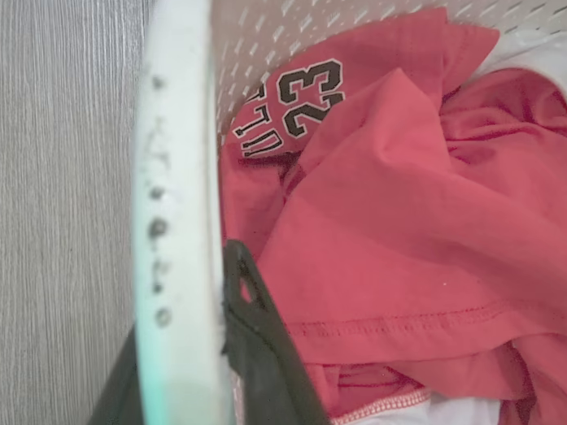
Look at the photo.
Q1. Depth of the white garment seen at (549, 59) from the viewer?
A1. 20.0 centimetres.

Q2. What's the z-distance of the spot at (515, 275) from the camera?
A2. 15.5 centimetres.

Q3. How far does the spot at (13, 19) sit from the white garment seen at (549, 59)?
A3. 38.5 centimetres.

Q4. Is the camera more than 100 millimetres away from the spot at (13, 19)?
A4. Yes.

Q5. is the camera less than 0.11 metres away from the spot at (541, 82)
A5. No.

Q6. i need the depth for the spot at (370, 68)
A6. 17.9 centimetres.

